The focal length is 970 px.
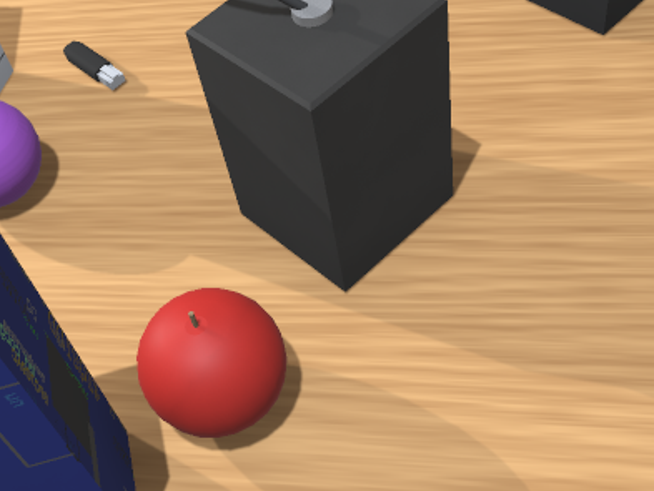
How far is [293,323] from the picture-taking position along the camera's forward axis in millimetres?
517

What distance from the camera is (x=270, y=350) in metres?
0.450

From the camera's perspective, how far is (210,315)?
1.462 ft

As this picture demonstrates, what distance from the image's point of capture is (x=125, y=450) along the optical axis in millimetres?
471

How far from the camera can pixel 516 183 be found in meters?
0.556

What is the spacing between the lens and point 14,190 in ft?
1.861

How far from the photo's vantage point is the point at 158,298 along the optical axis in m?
0.538

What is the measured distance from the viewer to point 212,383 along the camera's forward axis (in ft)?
1.423
